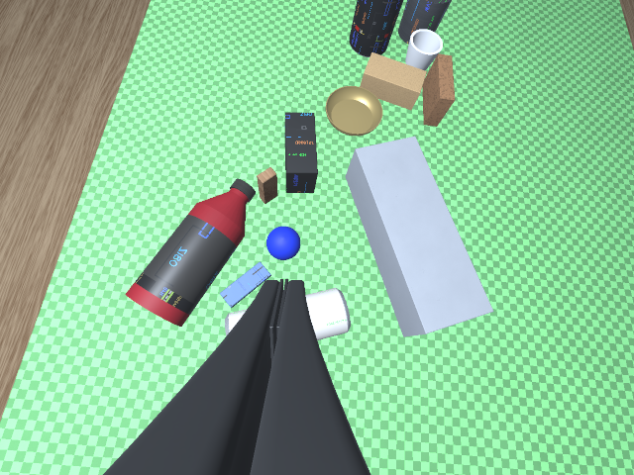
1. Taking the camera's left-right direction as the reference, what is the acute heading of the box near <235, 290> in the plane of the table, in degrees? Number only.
42
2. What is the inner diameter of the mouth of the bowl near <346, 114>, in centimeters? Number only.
8.3
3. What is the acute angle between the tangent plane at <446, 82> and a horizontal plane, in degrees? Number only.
0
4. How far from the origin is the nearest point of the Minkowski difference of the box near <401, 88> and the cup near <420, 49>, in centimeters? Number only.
3.0
